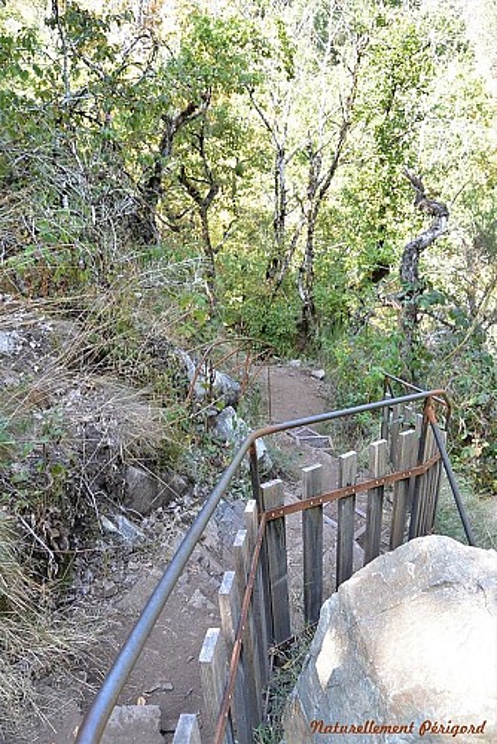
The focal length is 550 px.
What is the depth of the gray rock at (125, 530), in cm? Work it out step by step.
Endpoints: (101, 515), (142, 542)
Actual size ~ 23.9 cm
Size in pixels = sqrt((142 - 101)**2 + (542 - 515)**2) = 49 px
Depth = focal length * actual size / size in pixels = 550 * 23.9 / 49 = 268.3 cm
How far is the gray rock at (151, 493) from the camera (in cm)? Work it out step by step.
Endpoints: (124, 488), (186, 488)
Actual size ~ 32.8 cm
Size in pixels = 186 - 124 = 62 px
Depth = focal length * actual size / size in pixels = 550 * 32.8 / 62 = 291.0 cm
